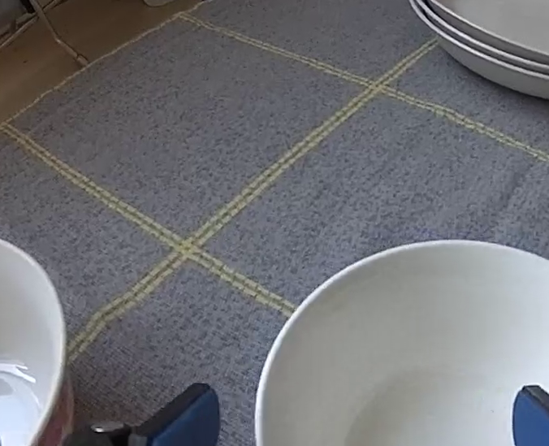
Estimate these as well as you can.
<question>Give me the depth of the spot at pixel (140, 65). (Unit: mm) Roughly is fine. Write numbers in words.</question>
<answer>three hundred sixty-four millimetres</answer>
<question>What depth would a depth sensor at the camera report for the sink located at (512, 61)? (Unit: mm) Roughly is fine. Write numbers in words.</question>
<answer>sink not visible</answer>
<question>From the camera, how far is the grey checked cloth located at (293, 113)? (Unit: mm) Roughly is fine. Write numbers in words.</question>
<answer>three hundred twenty millimetres</answer>
